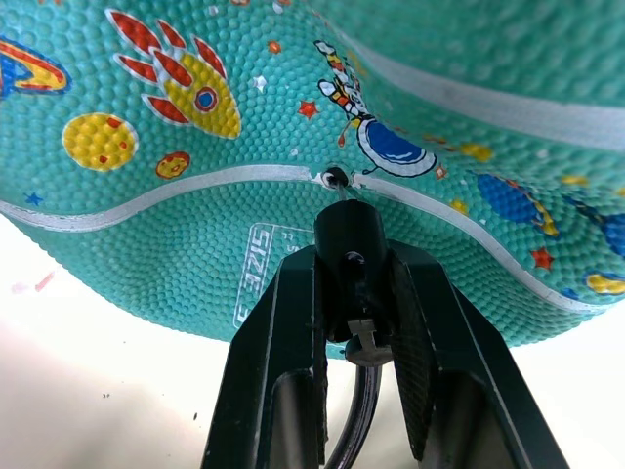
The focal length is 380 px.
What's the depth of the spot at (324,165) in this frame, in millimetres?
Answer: 104 millimetres.
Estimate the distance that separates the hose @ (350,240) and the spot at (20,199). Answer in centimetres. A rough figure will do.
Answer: 7 centimetres.
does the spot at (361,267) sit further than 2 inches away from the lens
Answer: Yes.
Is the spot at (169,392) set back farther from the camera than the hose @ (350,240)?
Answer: Yes.
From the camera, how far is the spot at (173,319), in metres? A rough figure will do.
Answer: 0.11 metres.
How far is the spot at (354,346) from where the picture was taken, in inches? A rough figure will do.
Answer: 4 inches.
